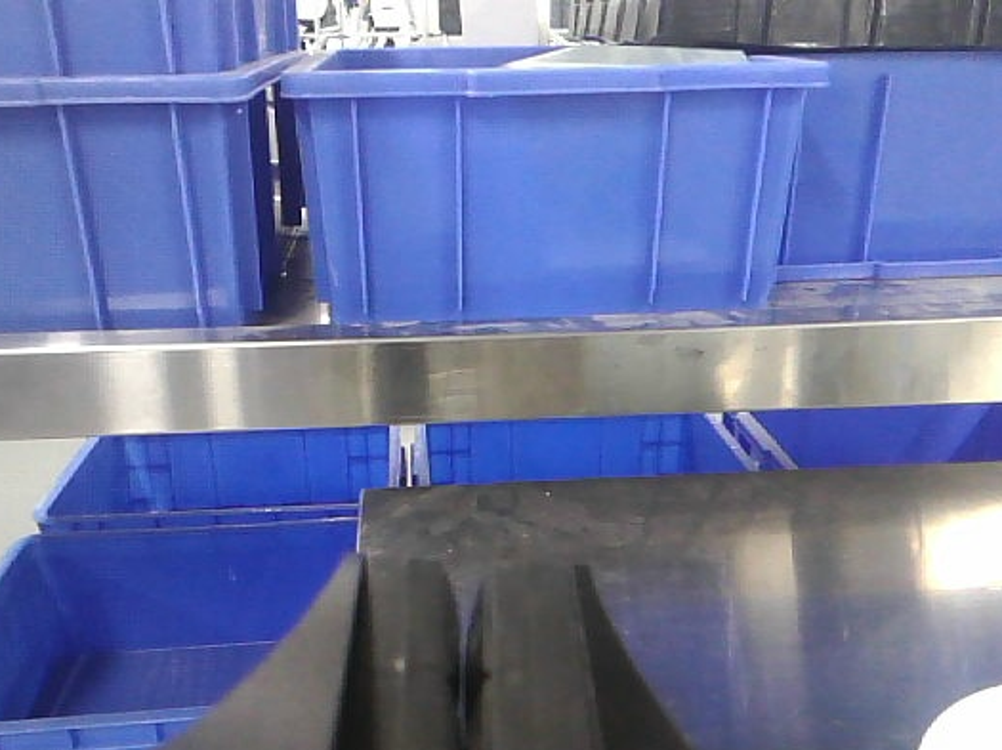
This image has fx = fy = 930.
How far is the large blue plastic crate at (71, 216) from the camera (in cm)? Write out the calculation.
Real span ~ 16.1 cm
Opposite edges: (67, 78), (75, 330)
Apparent span = sqrt((75 - 67)**2 + (330 - 78)**2) = 252 px
Distance from the camera = focal length * real span / apparent span = 930 * 16.1 / 252 = 59.4 cm
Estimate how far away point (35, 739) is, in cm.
81.4
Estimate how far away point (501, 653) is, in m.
0.094
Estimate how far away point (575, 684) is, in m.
0.089
